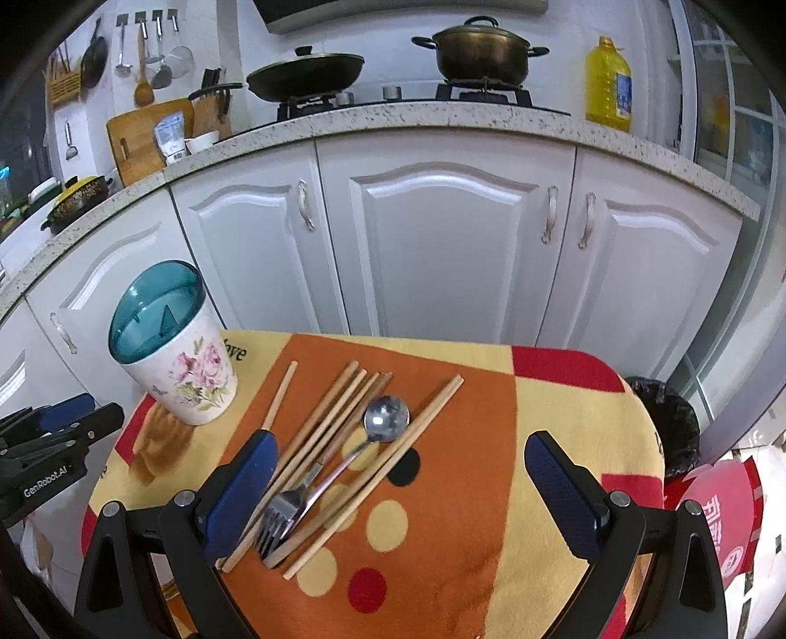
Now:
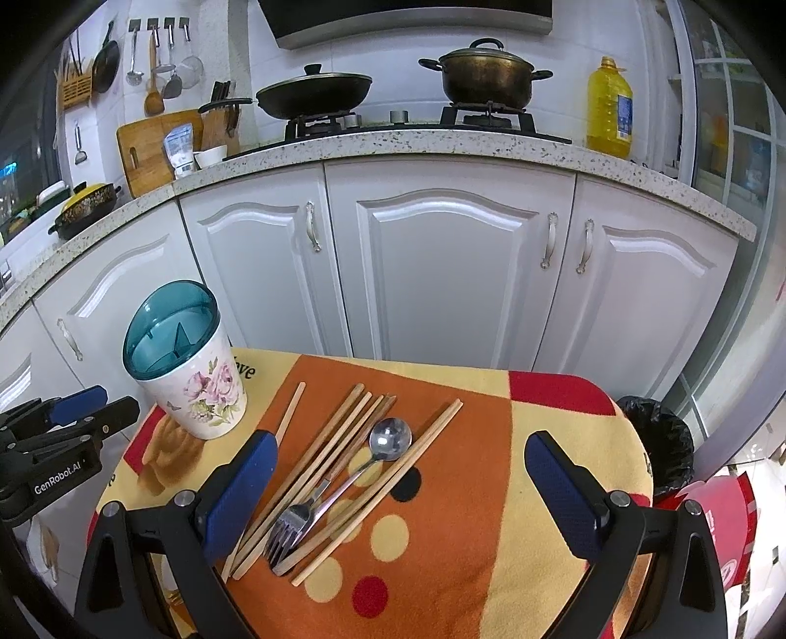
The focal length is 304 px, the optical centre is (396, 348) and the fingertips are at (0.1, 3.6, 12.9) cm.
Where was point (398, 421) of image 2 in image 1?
[394, 399]
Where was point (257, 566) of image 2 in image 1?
[247, 558]
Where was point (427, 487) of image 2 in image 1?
[427, 470]
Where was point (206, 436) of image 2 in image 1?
[195, 422]
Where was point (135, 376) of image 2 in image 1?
[120, 361]
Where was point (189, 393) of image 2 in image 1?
[175, 376]
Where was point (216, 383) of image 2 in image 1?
[203, 364]
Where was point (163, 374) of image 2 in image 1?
[146, 356]
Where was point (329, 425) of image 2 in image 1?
[322, 406]
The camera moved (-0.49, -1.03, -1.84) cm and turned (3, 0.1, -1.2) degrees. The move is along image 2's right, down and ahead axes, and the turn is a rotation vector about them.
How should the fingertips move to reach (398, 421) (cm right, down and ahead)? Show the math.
Match in image 1: (394, 399)
Lens distortion: small
Corrected for the turn = (394, 399) rotated by (-3, -0.1, 1.2) degrees = (392, 415)
Shift in x = 392 - 398 = -6 px, too small to triangulate
Depth by eye ~ 27.6 cm
Right of the camera = (x - centre x) * depth / focal length = (398 - 396) * 27.6 / 304 = 0.2 cm
Down from the camera = (y - centre y) * depth / focal length = (421 - 348) * 27.6 / 304 = 6.6 cm
From the fingertips = (right, down, depth) - fingertips = (0.2, 6.6, 27.6) - (0.1, 3.6, 12.9) = (0.1, 3.0, 14.7) cm
Would closing now pinch that exact spot? no
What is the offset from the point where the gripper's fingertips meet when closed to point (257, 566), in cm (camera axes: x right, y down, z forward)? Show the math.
Match in image 1: (247, 558)
Lens distortion: too large to triangulate
Depth by eye ~ 18.6 cm
Right of the camera ~ -11.7 cm
Down from the camera ~ 18.3 cm
From the fingertips = (right, down, depth) - fingertips = (-11.7, 18.3, 18.6) - (0.1, 3.6, 12.9) = (-11.8, 14.7, 5.7) cm
Would closing now pinch that exact spot? no
